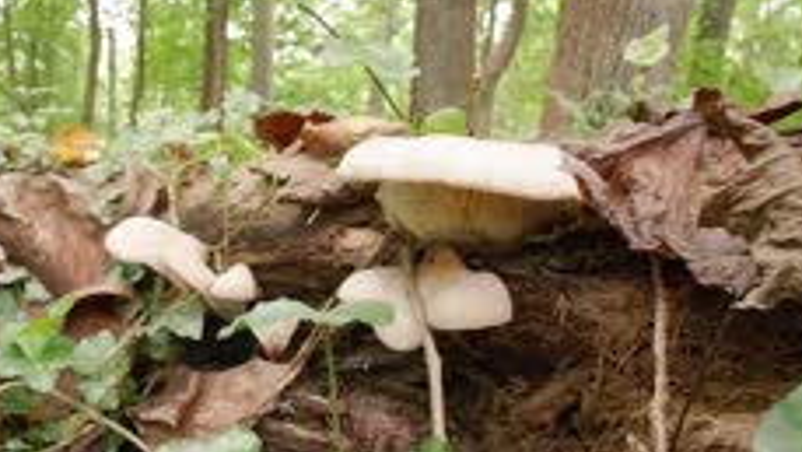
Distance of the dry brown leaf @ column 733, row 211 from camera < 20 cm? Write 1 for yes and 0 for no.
0
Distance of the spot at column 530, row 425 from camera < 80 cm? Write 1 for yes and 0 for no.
1
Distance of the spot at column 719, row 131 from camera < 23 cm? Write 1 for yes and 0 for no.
0
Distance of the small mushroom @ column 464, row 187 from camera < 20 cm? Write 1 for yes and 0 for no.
0
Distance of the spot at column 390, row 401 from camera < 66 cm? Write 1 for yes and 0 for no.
1
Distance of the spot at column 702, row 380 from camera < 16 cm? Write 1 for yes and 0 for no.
0
